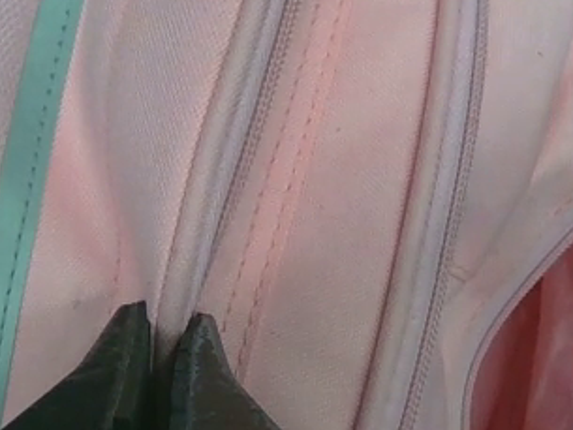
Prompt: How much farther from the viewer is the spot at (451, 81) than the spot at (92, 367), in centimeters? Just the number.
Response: 5.6

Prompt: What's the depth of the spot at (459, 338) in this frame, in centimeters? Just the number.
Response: 18.5

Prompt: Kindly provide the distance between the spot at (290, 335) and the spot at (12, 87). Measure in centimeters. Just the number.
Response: 8.1

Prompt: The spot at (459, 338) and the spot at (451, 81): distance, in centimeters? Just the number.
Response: 6.4

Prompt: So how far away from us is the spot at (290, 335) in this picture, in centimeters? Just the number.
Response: 15.0

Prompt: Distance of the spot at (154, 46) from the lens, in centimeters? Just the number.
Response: 14.9

